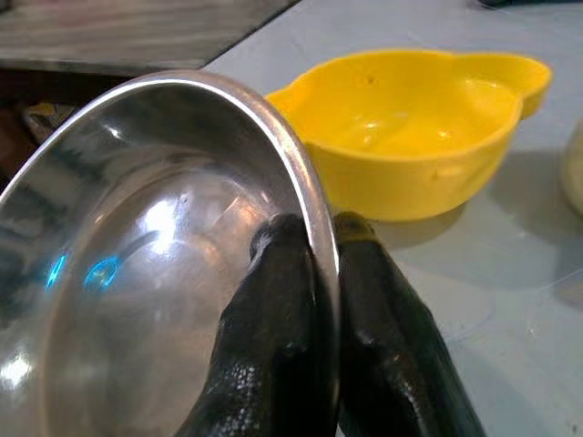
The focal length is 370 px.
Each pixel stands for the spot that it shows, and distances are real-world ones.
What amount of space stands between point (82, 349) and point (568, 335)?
0.630 feet

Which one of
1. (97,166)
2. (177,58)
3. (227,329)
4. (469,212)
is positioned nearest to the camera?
(227,329)

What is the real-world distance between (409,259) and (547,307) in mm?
58

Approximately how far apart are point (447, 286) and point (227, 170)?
0.109 m

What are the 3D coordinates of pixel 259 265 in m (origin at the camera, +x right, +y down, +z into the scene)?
(-0.006, 0.010, 0.070)

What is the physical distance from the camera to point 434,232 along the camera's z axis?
7.39 inches

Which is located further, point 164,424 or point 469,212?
point 469,212

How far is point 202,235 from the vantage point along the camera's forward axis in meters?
0.142

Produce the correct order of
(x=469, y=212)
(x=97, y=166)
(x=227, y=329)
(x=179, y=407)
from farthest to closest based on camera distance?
(x=469, y=212) → (x=97, y=166) → (x=179, y=407) → (x=227, y=329)

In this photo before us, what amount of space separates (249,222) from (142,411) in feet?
0.248

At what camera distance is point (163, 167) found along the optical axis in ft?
0.507

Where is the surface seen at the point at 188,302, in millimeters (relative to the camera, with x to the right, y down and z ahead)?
(-38, 32, 134)

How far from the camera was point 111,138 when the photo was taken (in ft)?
0.475

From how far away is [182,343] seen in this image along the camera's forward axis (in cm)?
12.8

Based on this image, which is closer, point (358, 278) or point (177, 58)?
point (358, 278)

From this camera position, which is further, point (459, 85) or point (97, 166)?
point (459, 85)

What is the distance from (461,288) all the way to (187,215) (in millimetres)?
122

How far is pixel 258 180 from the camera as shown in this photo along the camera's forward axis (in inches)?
5.01

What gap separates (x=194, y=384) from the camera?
0.121 meters

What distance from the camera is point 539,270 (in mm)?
162

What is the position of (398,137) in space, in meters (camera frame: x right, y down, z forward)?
(0.067, -0.049, 0.234)

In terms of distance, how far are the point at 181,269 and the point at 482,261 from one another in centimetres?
13.4

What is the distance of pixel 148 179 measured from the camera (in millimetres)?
159
